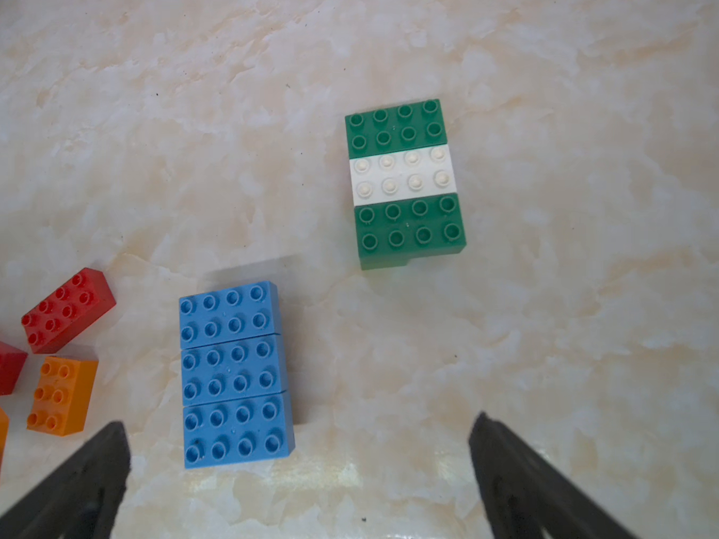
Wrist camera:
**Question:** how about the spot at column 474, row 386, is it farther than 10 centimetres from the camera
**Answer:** Yep

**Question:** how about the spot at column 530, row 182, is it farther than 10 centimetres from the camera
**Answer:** Yep

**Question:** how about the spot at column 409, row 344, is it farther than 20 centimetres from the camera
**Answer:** Yep

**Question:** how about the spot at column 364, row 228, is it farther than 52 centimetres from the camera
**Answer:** Nope

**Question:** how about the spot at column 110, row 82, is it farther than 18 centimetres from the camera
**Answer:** Yep

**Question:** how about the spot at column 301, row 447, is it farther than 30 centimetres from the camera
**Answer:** Nope

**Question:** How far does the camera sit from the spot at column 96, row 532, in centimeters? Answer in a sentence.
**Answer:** The range from the camera to the spot at column 96, row 532 is 7.7 centimetres.

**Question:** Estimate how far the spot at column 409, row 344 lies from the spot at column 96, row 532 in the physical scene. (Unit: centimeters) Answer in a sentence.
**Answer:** Going straight from the spot at column 96, row 532 to the spot at column 409, row 344 covers 20.1 centimetres.

